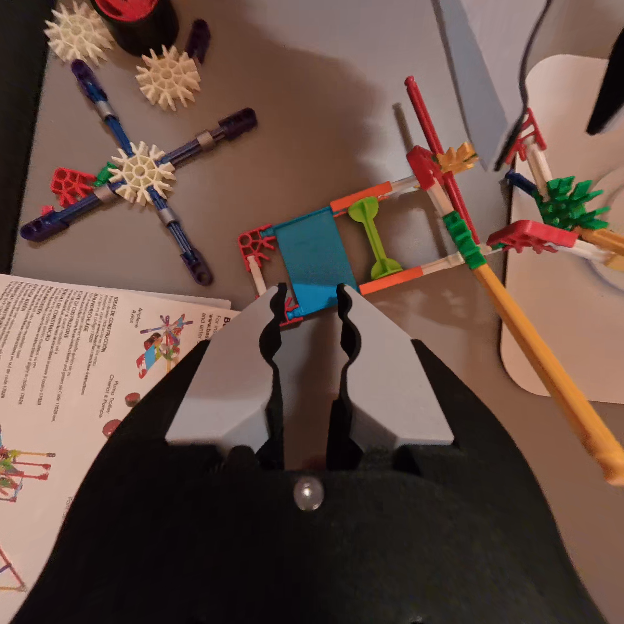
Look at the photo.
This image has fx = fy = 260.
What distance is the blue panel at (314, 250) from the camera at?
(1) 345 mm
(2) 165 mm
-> 2
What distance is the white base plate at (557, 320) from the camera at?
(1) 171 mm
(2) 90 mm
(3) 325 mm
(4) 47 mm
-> 1
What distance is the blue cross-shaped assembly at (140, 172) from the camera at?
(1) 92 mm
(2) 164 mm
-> 2
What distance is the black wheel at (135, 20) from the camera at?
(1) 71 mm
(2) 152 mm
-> 2
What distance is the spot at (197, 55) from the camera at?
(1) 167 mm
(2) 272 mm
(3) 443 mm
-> 1
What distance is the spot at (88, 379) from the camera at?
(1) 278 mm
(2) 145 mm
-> 2
